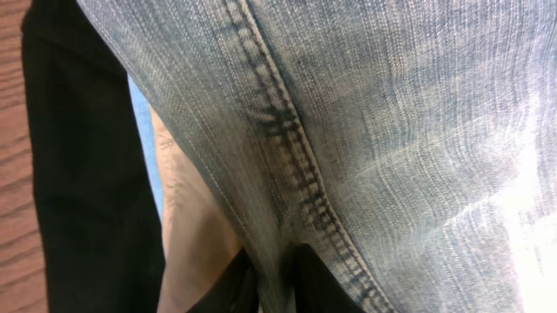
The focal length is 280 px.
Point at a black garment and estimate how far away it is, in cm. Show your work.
Location: (99, 225)
Edge pixels: (33, 164), (140, 150)
Size in pixels = √((140 − 33)² + (164 − 150)²) = 108 px
True size ≈ 4.5 cm
Distance from the camera = focal length × true size / size in pixels = 280 × 4.5 / 108 = 11.7 cm
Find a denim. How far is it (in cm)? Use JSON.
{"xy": [357, 112], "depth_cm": 9.3}
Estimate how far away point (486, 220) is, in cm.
11.6
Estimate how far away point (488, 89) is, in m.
0.099
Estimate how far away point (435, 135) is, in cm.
10.2
